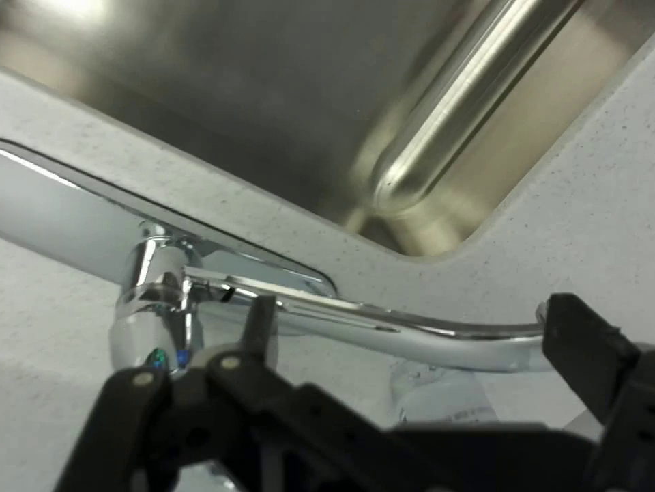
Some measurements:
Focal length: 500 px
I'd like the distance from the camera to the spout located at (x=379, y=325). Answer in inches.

9.4 in

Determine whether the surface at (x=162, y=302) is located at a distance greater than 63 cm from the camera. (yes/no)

No

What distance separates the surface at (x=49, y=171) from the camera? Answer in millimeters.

273 mm

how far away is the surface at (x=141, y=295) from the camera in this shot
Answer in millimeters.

264 mm

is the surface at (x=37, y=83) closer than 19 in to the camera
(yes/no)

Yes

